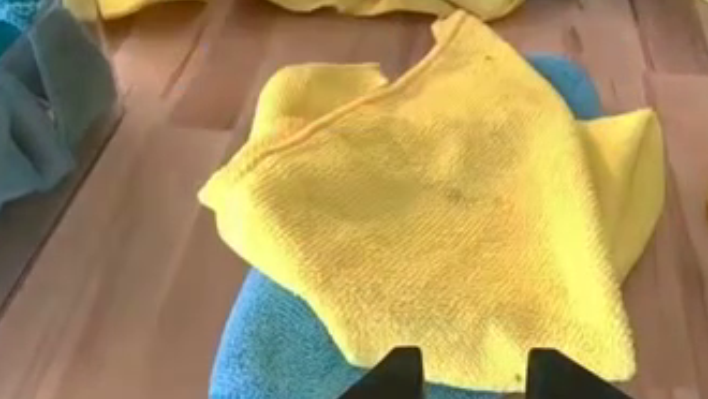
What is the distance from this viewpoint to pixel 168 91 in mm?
407

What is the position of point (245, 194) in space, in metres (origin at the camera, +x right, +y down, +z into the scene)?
(-0.036, -0.001, 0.242)

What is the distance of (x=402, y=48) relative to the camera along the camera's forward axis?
0.42 m

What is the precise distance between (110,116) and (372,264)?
8.58 inches

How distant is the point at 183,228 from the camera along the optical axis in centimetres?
33.0

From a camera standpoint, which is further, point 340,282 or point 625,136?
point 625,136

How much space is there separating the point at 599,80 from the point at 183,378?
0.891ft

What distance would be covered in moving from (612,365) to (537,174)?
88mm

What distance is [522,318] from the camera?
23.1 cm

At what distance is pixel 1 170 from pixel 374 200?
0.15 metres

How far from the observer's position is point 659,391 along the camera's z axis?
249 mm

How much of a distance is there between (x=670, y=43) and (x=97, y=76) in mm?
320

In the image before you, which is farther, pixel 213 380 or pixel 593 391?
pixel 213 380

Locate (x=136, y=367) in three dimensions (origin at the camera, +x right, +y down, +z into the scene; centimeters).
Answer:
(-8.5, 6.7, 27.8)

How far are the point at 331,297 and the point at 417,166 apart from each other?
0.252 ft

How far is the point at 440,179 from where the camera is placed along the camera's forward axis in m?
0.28

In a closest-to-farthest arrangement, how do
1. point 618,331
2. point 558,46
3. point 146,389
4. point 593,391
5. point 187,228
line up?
point 593,391
point 618,331
point 146,389
point 187,228
point 558,46

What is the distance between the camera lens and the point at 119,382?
274mm

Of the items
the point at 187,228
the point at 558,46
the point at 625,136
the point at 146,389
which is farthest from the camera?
the point at 558,46

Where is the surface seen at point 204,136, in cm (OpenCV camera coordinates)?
(-7.7, -3.2, 37.7)

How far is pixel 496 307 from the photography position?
23.3cm

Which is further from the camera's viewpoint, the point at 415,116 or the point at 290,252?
the point at 415,116

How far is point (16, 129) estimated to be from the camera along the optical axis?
304mm
